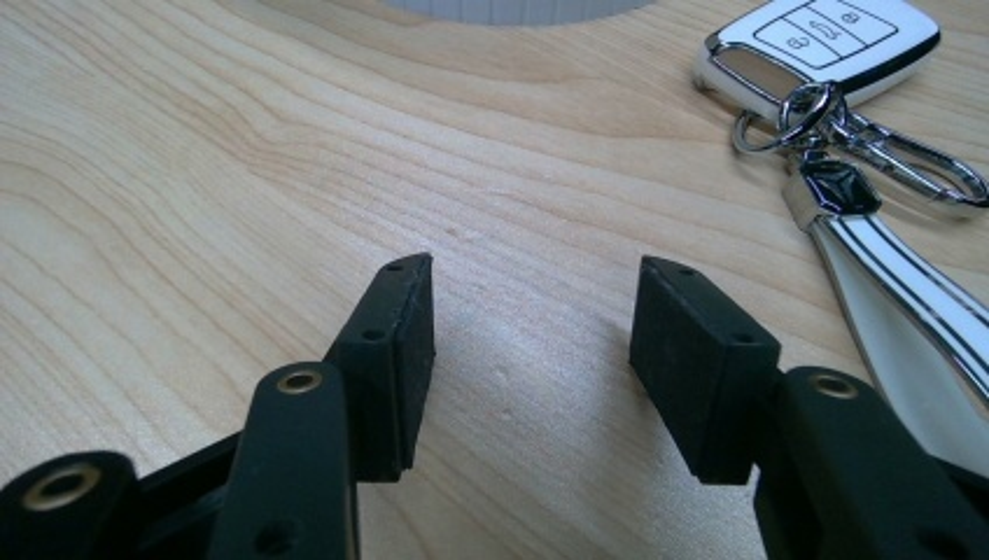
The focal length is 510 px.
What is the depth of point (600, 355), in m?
0.11
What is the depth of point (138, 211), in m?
0.13
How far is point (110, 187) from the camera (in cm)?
13.2
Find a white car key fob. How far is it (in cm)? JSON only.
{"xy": [857, 43], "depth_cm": 13.9}
